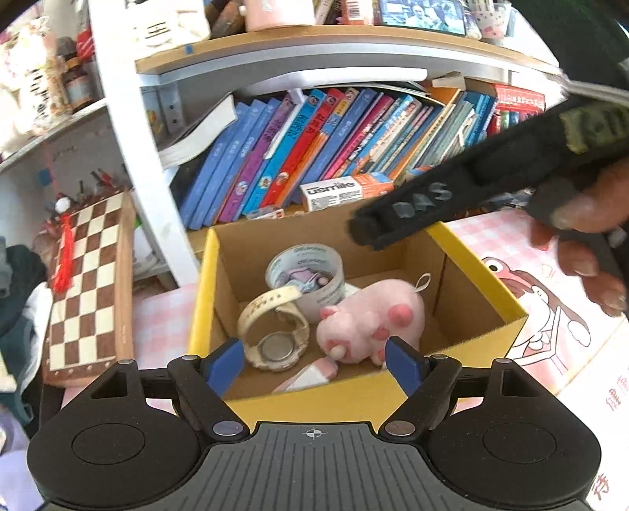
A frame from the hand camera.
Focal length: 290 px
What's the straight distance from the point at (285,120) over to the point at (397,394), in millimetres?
I'd say 400 millimetres.
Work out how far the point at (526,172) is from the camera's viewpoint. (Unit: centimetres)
Roughly 7.3 centimetres.
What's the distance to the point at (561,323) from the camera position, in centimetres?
28.2 centimetres or so.
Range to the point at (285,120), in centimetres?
40.6 centimetres.
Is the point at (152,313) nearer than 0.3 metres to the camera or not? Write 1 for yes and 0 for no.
0
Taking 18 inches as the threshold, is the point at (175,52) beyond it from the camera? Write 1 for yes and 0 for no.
0
